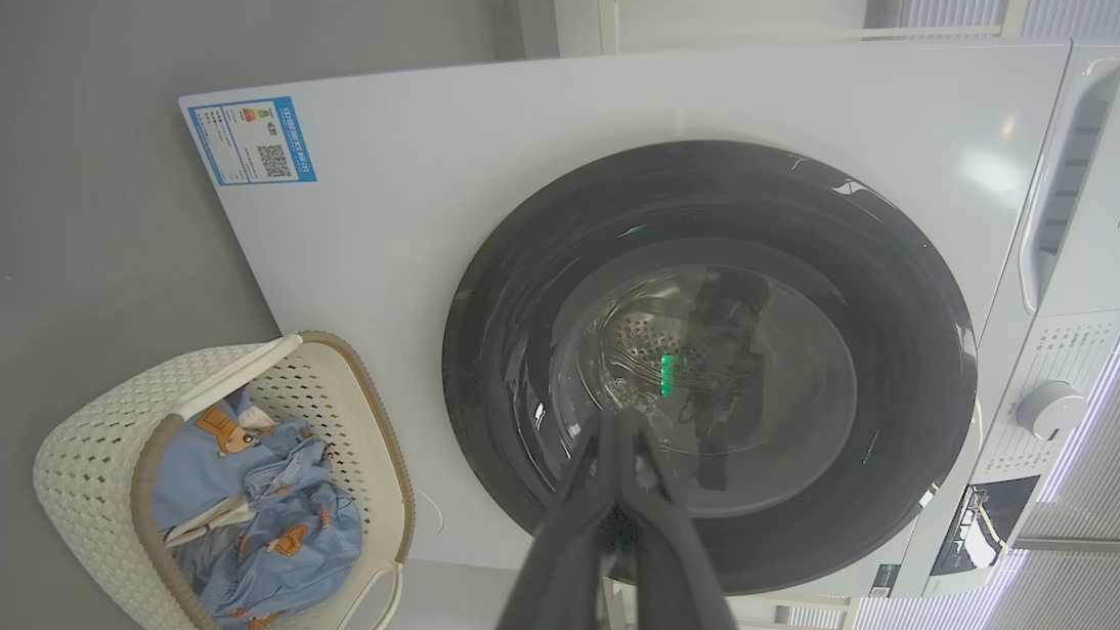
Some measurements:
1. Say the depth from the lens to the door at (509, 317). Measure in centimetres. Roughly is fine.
43 centimetres.
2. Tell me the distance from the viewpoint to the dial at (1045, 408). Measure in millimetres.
422 millimetres.
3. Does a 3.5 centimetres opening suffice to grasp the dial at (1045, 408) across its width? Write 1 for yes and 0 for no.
0
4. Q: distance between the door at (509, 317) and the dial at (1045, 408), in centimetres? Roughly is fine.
47 centimetres.
